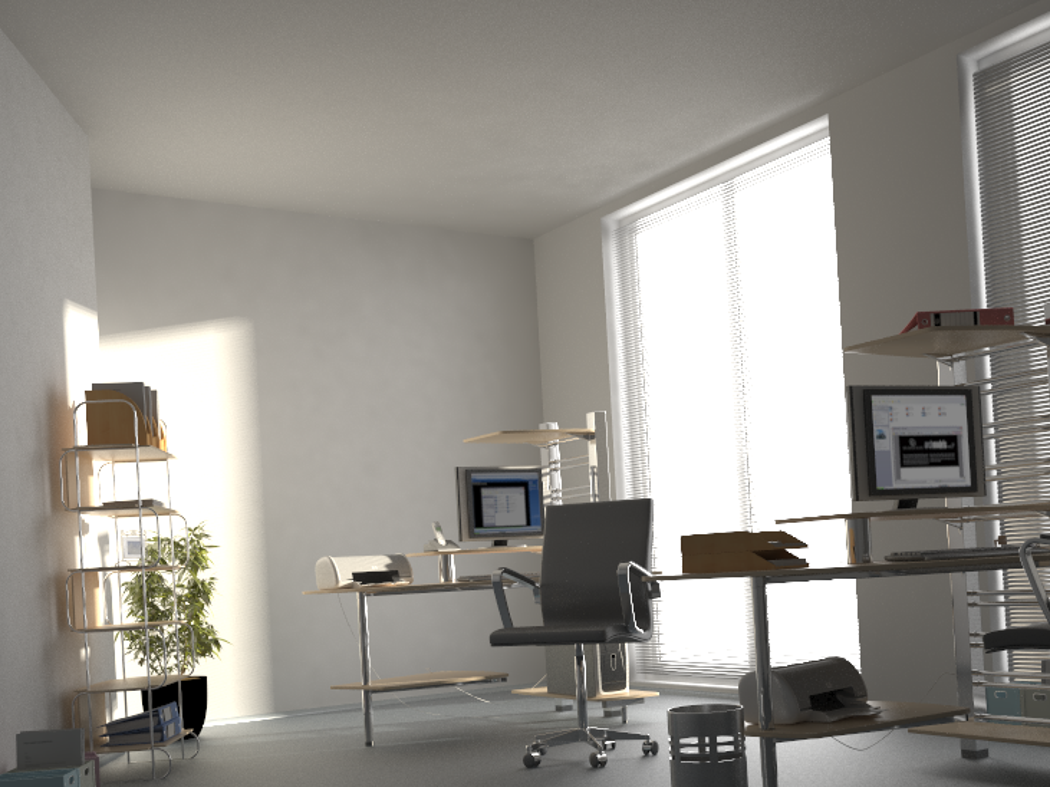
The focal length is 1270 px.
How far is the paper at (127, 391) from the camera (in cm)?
548.2
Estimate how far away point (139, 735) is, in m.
5.464
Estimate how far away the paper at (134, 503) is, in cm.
561.9
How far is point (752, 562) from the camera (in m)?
3.762
